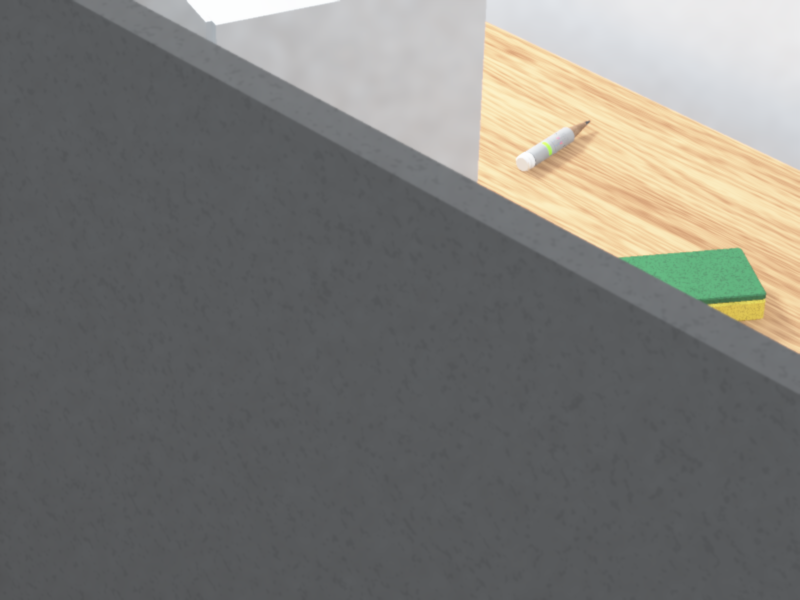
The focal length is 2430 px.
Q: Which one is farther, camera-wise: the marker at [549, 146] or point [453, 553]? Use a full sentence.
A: Given the marker at [549, 146] and point [453, 553], the farther one from the lens is the marker at [549, 146].
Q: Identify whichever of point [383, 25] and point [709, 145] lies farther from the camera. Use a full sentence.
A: From the camera's viewpoint, the farther of point [383, 25] and point [709, 145] is point [709, 145].
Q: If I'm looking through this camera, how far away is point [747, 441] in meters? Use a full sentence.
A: The camera's distance to point [747, 441] comes out to 0.88 m.
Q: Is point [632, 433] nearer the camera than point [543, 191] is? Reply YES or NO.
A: YES
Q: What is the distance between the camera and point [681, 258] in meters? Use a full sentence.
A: The depth of point [681, 258] is 1.96 m.
